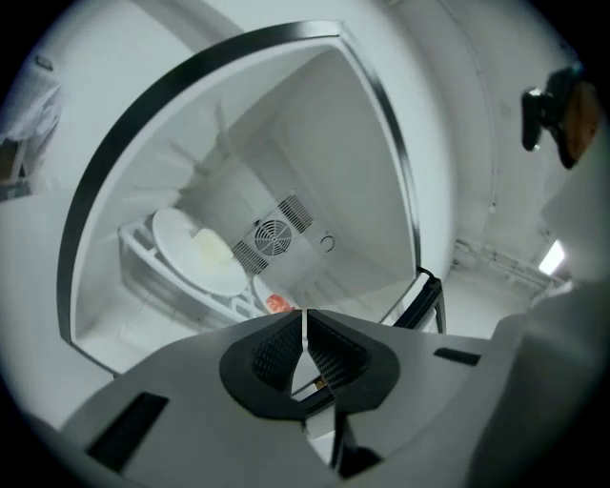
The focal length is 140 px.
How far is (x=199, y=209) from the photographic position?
23.1 cm

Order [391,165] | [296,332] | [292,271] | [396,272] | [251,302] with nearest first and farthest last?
[296,332] < [391,165] < [251,302] < [396,272] < [292,271]

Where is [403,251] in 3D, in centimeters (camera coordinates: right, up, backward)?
(16.6, -1.6, -21.0)

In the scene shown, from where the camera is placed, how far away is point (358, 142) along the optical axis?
0.131 m

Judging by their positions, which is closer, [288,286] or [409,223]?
[409,223]

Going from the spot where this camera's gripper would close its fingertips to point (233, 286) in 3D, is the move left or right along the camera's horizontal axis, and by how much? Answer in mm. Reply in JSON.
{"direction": "left", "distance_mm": 96}

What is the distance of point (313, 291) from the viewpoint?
0.367 metres

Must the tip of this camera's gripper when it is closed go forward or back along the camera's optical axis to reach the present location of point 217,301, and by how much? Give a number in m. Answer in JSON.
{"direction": "forward", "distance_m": 0.026}

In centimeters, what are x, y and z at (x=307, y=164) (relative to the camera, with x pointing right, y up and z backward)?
(0.8, 14.0, -24.3)

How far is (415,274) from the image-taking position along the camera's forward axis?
0.774 feet

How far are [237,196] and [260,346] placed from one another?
26.0 cm

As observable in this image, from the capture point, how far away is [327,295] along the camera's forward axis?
1.096ft

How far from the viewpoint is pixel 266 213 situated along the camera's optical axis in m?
0.290

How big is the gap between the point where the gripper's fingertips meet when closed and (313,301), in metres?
0.256

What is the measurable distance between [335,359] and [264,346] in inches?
1.79

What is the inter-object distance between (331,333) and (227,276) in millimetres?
151

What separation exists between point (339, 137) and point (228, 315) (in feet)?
0.785

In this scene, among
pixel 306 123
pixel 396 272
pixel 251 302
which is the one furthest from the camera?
pixel 396 272

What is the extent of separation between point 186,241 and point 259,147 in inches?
8.12

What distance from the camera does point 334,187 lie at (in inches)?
9.35

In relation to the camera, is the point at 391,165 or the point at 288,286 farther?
the point at 288,286

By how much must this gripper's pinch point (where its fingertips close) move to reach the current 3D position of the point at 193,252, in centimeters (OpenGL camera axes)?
(-14.0, 4.1, -3.9)

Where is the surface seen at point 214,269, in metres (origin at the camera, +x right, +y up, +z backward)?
(-0.110, -0.035, -0.164)

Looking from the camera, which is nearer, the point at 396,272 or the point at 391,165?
the point at 391,165

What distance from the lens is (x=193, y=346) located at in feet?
0.168

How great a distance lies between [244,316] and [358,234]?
0.845 ft

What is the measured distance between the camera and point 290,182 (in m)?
0.288
